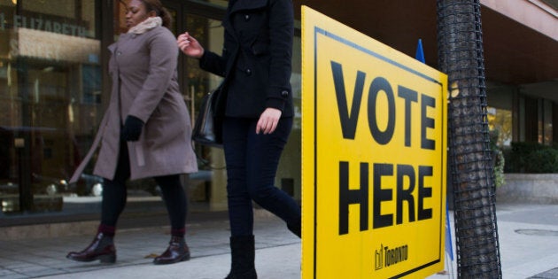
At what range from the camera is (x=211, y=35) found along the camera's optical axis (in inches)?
285

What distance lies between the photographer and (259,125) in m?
2.46

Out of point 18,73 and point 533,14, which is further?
point 533,14

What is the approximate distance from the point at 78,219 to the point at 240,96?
12.4 ft

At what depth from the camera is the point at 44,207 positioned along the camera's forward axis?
19.1ft

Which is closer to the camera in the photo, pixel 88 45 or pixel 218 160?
pixel 88 45

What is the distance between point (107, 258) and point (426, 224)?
7.04 ft

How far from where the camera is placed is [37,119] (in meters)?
5.89

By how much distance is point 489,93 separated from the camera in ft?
46.7

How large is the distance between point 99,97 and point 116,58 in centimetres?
254

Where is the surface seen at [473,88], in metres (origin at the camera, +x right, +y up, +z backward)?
(0.91, 0.24, -2.56)

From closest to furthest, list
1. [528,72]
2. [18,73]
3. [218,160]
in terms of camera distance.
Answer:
[18,73], [218,160], [528,72]

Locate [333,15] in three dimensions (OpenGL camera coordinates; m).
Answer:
(0.79, 1.79, -7.86)

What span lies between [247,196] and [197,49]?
83cm

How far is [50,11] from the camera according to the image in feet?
19.4

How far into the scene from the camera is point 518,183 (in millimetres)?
11711

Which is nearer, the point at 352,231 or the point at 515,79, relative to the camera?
the point at 352,231

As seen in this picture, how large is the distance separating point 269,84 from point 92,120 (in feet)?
13.7

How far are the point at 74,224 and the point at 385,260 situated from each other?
4.38 m

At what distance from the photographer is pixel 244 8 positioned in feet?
9.02

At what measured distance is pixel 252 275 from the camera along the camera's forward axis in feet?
8.96

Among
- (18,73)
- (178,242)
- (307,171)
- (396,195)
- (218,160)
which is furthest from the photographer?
(218,160)

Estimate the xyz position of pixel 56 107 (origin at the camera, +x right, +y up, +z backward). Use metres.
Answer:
(-2.47, 0.35, -6.03)
